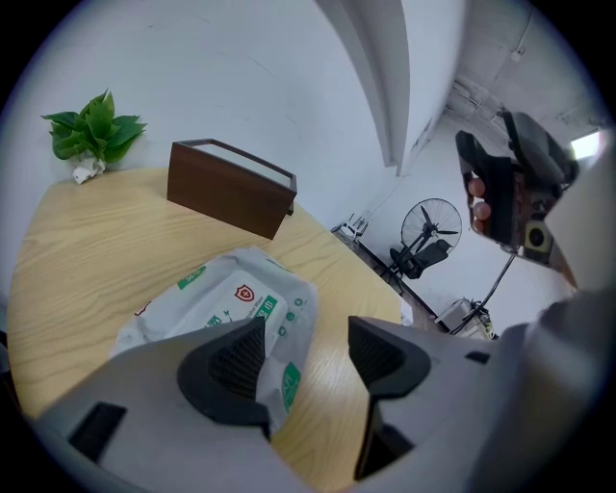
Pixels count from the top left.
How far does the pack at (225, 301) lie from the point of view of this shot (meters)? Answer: approx. 0.10 m
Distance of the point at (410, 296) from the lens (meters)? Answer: approx. 2.51 m
